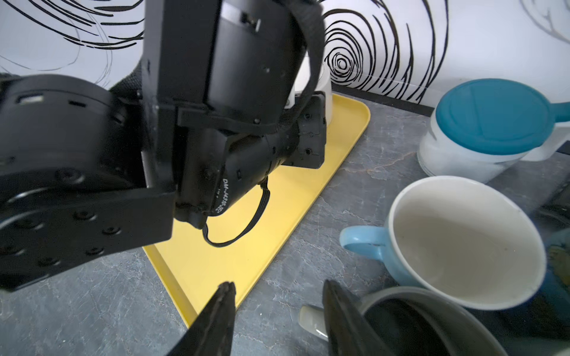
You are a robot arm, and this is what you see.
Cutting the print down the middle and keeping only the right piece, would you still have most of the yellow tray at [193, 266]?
no
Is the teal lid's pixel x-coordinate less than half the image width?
no
